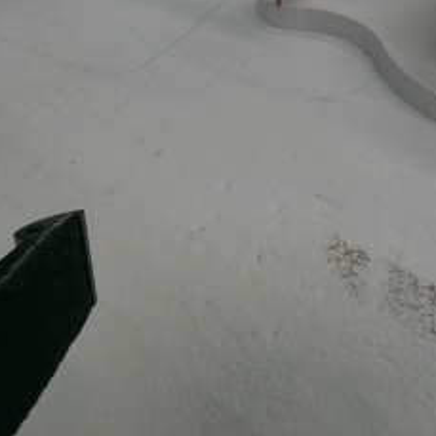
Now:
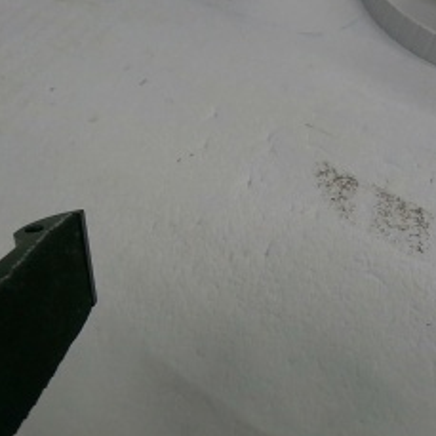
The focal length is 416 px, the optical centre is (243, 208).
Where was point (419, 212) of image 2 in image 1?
[433, 288]
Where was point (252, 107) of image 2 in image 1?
[263, 177]
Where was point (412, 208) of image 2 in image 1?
[425, 284]
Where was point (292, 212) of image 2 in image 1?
[301, 289]
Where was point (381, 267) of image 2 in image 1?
[393, 350]
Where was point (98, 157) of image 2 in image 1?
[113, 231]
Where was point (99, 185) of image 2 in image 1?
[113, 261]
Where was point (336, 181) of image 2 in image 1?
[346, 256]
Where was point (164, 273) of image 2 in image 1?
[173, 355]
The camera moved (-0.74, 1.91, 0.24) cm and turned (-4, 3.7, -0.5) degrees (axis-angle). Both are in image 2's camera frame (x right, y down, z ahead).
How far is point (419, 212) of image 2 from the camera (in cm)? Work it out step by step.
In image 1: (433, 288)
Lens distortion: small
Without the rotation = (433, 288) rotated by (4, -3.7, 0.5) degrees = (399, 258)
Parallax in y = 258 - 212 = 46 px
Pixels from centre = 258 - 208 = 50 px
Depth = (focal length * move down - pixels from centre * move ahead) / parallax = (416 * 1.91 - 50 * 0.24) / 46 = (794.56 - 12) / 46 = 782.56 / 46 = 17.0 cm
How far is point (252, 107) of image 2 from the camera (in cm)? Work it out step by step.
In image 1: (263, 177)
Lens distortion: small
Without the rotation = (263, 177) rotated by (4, -3.7, 0.5) degrees = (237, 148)
Parallax in y = 148 - 107 = 41 px
Pixels from centre = 148 - 208 = -60 px
Depth = (focal length * move down - pixels from centre * move ahead) / parallax = (416 * 1.91 - (-60) * 0.24) / 41 = (794.56 - (-14.4)) / 41 = 808.96 / 41 = 19.7 cm
